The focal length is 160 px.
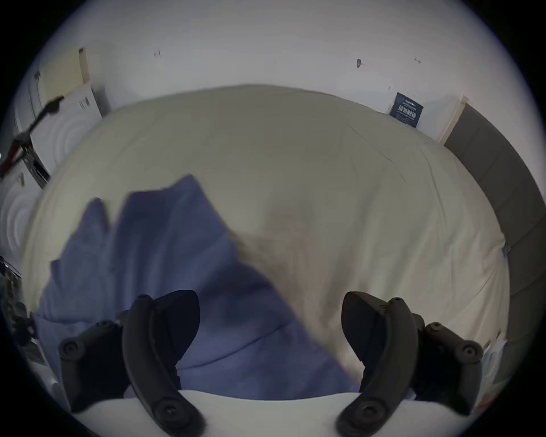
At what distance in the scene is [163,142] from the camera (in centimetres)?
20.5

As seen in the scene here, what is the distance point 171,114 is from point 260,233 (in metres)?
0.35

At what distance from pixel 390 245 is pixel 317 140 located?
184mm

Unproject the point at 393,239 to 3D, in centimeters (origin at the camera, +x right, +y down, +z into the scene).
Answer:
(13.6, 2.3, 14.8)

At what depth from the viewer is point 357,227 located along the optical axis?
0.15 meters

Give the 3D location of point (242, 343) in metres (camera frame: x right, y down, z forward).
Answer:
(-0.020, 0.084, 0.086)

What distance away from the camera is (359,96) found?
0.52 metres

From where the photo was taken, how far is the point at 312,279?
0.12 meters

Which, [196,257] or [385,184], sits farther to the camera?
[385,184]

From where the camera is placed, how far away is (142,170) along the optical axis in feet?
0.56

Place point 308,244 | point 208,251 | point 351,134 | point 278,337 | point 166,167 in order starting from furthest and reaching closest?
1. point 351,134
2. point 166,167
3. point 308,244
4. point 208,251
5. point 278,337

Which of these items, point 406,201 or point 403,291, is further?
point 406,201

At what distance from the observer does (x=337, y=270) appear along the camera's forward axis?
0.423ft

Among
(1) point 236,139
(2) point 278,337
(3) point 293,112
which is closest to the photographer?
(2) point 278,337

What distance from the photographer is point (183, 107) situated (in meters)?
0.29

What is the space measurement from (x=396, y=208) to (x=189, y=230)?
239 mm

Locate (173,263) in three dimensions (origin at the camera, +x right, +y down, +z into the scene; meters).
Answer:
(-0.079, 0.035, 0.110)

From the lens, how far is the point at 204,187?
6.38 inches

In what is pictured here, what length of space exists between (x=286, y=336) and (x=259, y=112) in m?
0.34

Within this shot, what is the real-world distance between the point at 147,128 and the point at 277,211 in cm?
33.4

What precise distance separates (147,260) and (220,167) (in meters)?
0.13

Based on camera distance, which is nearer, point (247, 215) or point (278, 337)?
point (278, 337)

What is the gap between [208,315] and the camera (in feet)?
0.32
